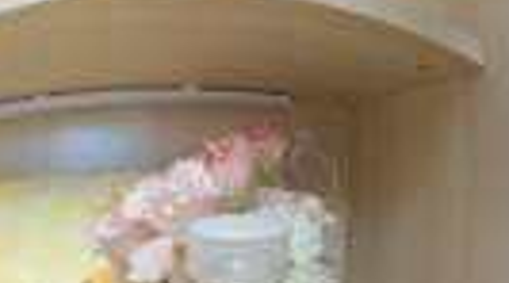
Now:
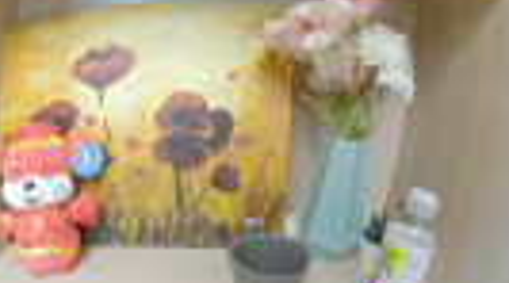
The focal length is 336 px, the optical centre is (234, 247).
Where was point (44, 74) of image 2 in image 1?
out of view
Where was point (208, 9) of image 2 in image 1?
[54, 189]
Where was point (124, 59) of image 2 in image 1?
out of view
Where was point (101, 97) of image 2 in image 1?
out of view
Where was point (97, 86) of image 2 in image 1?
out of view
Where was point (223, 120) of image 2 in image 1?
out of view
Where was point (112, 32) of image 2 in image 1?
out of view
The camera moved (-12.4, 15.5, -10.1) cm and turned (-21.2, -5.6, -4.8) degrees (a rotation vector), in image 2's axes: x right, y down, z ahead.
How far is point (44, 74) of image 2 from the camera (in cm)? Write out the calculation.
In image 1: out of view, so can't triangulate
Depth by eye ~ 42.3 cm
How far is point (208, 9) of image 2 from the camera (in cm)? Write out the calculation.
In image 1: (54, 189)
Lens distortion: too large to triangulate
Depth by eye ~ 41.1 cm
